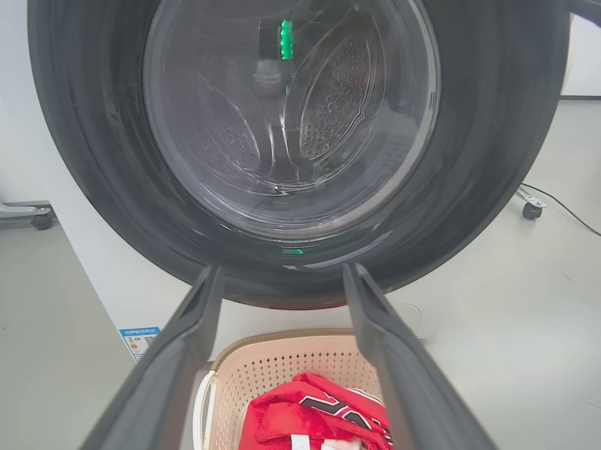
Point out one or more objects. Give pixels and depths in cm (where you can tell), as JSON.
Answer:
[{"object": "black cable", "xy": [597, 232]}, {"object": "door", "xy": [84, 155], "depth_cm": 29.3}, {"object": "caster", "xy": [531, 209], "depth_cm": 101.7}]

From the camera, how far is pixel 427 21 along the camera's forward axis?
29.0 centimetres

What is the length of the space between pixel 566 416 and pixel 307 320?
0.447 metres

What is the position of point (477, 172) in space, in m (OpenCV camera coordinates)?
(0.177, -0.052, 0.316)

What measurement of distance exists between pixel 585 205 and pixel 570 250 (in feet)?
1.215

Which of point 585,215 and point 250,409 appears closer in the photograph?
point 250,409

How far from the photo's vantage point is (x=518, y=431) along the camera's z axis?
19.19 inches

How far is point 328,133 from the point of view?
0.395 m

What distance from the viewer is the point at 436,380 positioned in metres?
0.063

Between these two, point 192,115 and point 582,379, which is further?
point 582,379

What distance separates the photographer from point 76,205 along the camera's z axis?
1.171 ft

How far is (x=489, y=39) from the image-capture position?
264 mm

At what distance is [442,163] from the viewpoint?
0.334m

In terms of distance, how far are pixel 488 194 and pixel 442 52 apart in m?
0.147

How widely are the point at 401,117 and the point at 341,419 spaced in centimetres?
37.3

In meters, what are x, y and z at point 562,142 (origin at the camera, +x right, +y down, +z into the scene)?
(1.430, -0.454, 1.715)

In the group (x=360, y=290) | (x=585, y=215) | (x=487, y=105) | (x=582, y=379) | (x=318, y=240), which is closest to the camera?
(x=360, y=290)

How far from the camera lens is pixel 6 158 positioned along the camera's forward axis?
767mm
